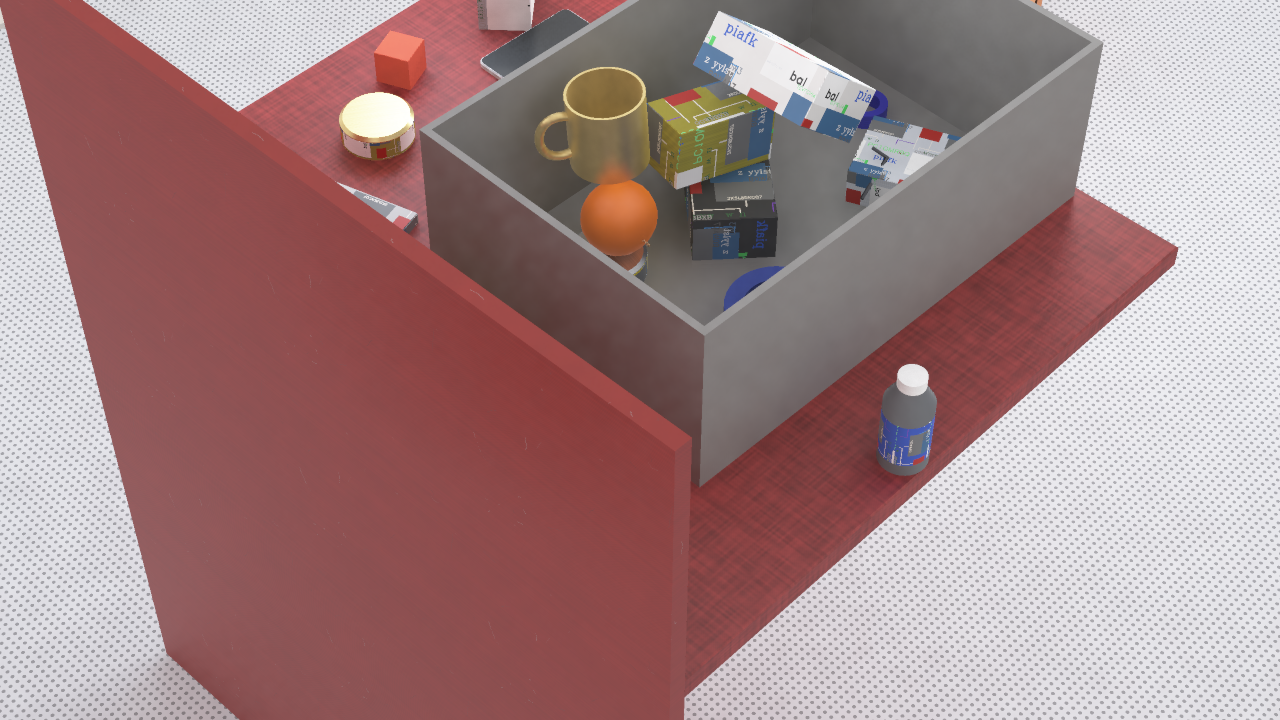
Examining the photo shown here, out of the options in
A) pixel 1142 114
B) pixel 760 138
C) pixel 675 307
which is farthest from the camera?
pixel 1142 114

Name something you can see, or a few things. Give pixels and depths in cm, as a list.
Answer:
- bottle (906,422): 223.0 cm
- can (377,126): 258.8 cm

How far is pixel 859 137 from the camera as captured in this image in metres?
2.625

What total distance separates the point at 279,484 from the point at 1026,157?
87.6cm

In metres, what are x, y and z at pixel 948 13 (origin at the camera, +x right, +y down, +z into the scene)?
(0.342, -0.384, 2.543)

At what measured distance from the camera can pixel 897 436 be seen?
7.378ft

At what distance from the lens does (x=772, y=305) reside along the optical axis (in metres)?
2.182

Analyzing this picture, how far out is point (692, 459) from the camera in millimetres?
2258

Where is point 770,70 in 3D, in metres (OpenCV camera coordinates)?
(0.134, -0.296, 2.349)

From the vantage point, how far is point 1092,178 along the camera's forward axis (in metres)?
3.803

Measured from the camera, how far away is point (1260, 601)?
10.550 feet

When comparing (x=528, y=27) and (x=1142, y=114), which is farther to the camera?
(x=1142, y=114)

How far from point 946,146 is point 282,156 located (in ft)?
2.679

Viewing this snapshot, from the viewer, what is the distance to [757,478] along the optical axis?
2286 millimetres

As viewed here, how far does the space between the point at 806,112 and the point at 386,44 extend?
1.953 feet

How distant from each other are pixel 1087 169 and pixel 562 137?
1573 millimetres

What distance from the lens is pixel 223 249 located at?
7.406ft

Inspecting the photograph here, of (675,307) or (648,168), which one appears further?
(648,168)
